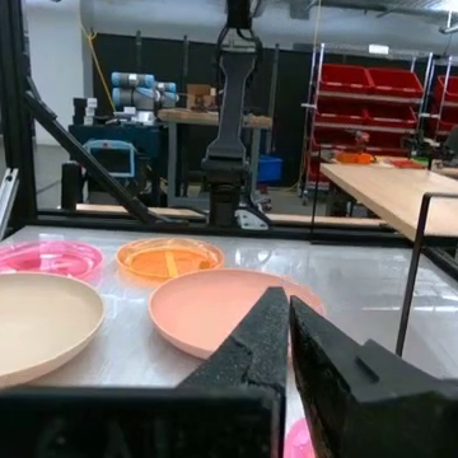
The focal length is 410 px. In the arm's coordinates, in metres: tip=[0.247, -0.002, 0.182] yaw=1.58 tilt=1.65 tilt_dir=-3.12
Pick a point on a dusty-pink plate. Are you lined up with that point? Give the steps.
Dusty-pink plate: pixel (204, 300)
Spot straight below the gripper: below the picture
Offset right in the picture: about -0.049 m
Offset up in the picture: about 0.351 m
Picture right, in the arm's axes = (cos(yaw), sin(yaw)) = (cos(1.58), sin(1.58)) = (-0.009, 1.000)
Picture up, in the arm's axes = (-sin(yaw), cos(yaw)) = (-1.000, -0.009)
Move = offset right * picture right + offset up * picture up = -0.049 * (-0.009, 1.000) + 0.351 * (-1.000, -0.009) = (-0.351, -0.052) m
Target = tip + move = (0.247, -0.002) + (-0.351, -0.052) = (-0.104, -0.054) m
Length of the move = sqrt((-0.351)^2 + (-0.052)^2) = 0.355 m
Lined up (within 0.02 m)? 0.355 >= 0.02, so no
